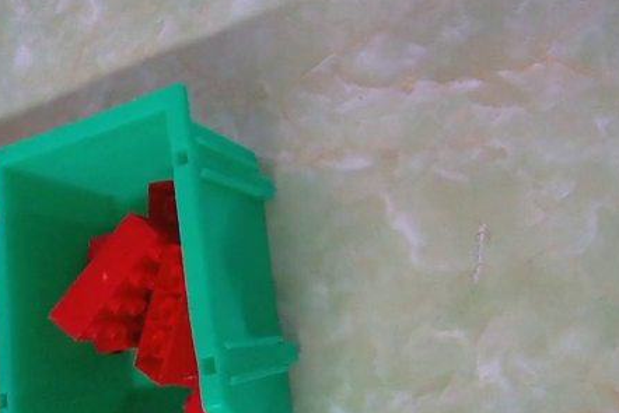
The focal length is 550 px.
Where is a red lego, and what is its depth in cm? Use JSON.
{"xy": [101, 308], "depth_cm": 25.7}
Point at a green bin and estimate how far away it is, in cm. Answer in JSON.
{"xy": [63, 185], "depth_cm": 30.0}
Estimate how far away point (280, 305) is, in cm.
29.7
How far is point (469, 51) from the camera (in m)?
0.279
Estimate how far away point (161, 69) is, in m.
0.344
